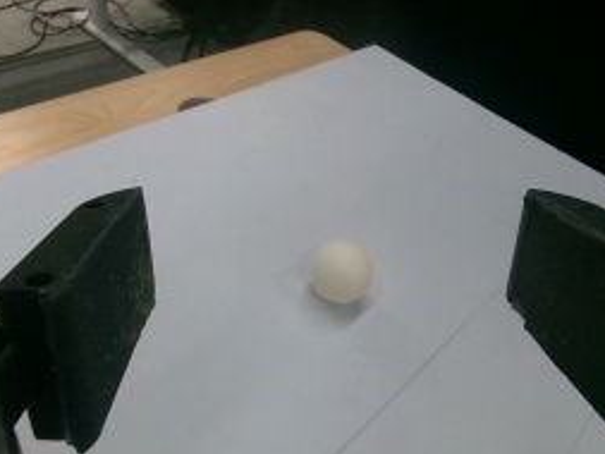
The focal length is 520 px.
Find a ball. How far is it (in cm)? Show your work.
Location: (343, 271)
Edge pixels: (340, 240), (340, 307)
Size in the image = 307 - 240 = 67 px
True size ~ 4.2 cm
Depth = focal length * true size / size in the image = 520 * 4.2 / 67 = 32.6 cm
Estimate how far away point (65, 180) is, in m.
0.377
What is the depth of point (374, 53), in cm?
62.5
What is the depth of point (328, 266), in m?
0.319
